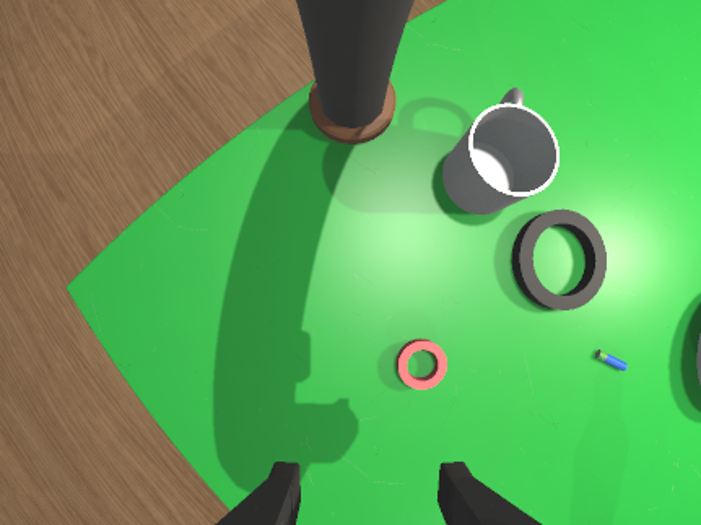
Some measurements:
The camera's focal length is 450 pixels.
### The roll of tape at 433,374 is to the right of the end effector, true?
yep

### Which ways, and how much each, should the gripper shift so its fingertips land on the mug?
right: 0.156 meters, up: 0.204 meters, forward: 0.304 meters

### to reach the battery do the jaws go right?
yep

